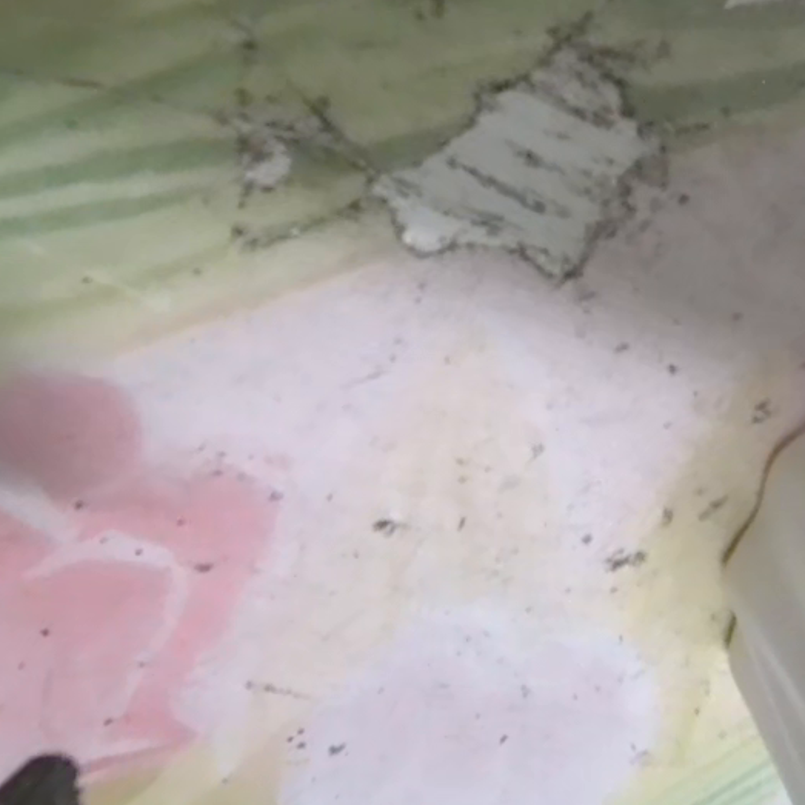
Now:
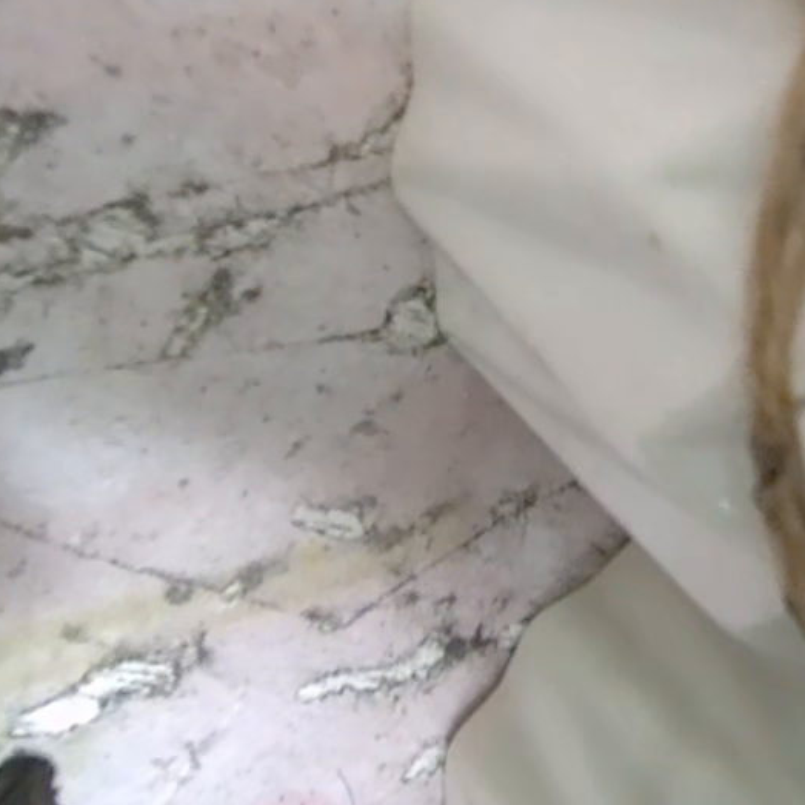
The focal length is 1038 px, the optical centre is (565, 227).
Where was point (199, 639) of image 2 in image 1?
out of view
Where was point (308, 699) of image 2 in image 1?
out of view
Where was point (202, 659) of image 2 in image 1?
out of view
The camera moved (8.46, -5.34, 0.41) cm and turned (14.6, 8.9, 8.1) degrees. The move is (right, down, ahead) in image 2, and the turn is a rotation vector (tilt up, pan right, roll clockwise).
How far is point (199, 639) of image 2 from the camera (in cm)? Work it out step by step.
Same point in image 1: out of view, so can't triangulate
Estimated depth ~ 12.6 cm
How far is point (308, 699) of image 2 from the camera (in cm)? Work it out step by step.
Same point in image 1: out of view, so can't triangulate
Estimated depth ~ 13.4 cm
